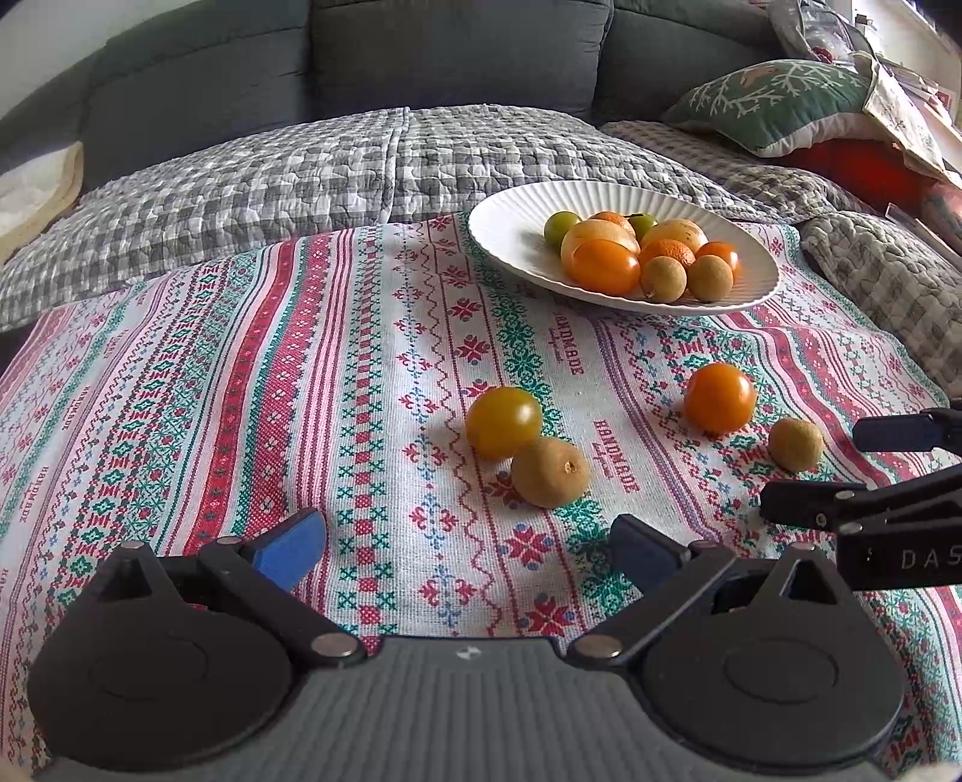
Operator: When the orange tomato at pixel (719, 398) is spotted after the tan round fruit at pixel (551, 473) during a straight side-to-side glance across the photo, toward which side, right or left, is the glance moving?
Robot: Right
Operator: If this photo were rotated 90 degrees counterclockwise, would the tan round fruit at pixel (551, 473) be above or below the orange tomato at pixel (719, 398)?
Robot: Below
